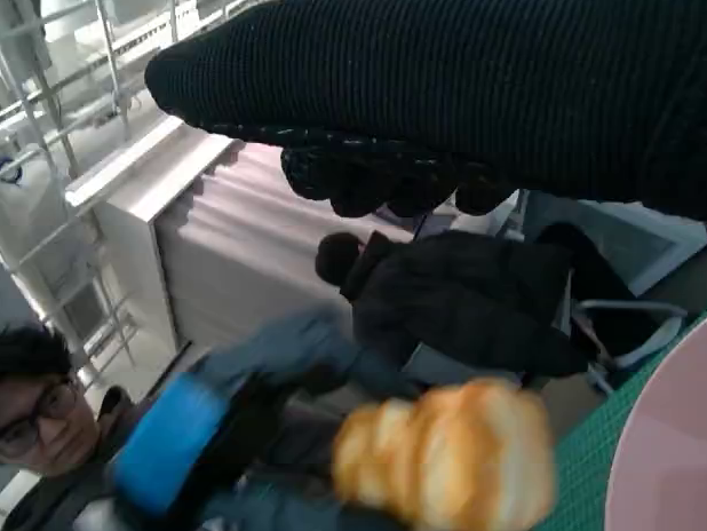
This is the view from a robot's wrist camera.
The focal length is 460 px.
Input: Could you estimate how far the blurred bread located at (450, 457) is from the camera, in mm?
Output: 138 mm.
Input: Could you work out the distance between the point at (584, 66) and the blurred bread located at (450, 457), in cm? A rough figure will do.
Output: 11 cm.
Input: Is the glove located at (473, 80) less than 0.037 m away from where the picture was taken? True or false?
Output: False.
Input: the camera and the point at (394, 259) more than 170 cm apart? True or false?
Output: False.
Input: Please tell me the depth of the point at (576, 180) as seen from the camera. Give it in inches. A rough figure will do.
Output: 3 in.
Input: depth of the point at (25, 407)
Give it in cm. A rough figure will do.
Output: 59 cm.
